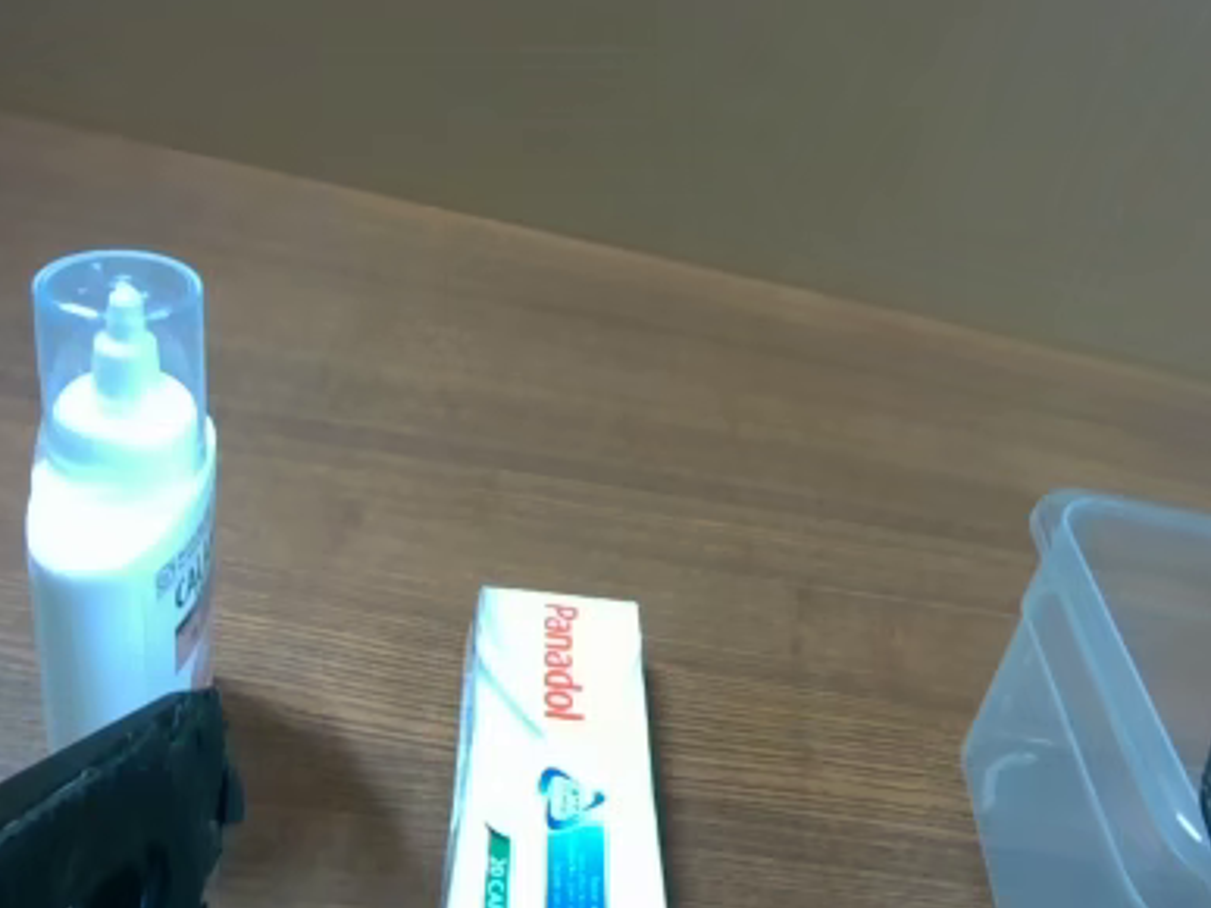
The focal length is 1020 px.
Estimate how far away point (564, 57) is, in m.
0.55
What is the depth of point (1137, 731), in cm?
22.1
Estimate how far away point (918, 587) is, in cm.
40.9
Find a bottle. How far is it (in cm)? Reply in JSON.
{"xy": [120, 490], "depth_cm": 19.8}
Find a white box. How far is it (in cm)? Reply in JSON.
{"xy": [552, 862], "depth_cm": 23.7}
